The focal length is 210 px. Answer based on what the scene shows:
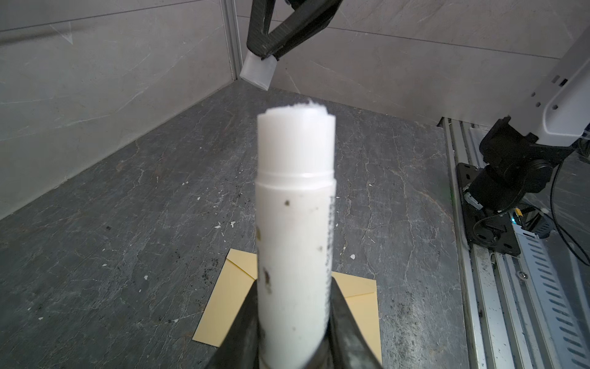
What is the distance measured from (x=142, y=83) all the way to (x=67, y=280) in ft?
1.402

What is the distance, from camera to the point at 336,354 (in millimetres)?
60

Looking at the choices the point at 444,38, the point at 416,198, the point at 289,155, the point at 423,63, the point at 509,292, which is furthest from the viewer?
the point at 423,63

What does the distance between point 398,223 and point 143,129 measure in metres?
0.636

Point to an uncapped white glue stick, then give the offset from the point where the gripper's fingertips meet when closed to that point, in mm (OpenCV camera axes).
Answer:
(295, 224), offset (1, -38, -38)

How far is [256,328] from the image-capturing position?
7.0 cm

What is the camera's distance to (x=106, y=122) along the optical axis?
470 mm

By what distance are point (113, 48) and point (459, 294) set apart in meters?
0.764

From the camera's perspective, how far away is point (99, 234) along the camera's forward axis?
1.089ft

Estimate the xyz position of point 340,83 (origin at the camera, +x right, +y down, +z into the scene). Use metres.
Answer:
(0.154, -0.284, 0.690)

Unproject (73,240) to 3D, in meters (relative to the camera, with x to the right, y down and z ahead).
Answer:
(-0.348, 0.097, 0.324)

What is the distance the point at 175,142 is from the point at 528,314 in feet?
2.260

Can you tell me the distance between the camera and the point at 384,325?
0.852 feet

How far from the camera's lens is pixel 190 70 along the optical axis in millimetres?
630

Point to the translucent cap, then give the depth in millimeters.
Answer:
(258, 71), 169 millimeters

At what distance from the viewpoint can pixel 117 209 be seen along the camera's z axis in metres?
0.366

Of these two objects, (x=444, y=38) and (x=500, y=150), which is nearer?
(x=500, y=150)

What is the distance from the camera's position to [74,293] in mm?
274

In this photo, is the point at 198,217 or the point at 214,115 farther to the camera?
the point at 214,115
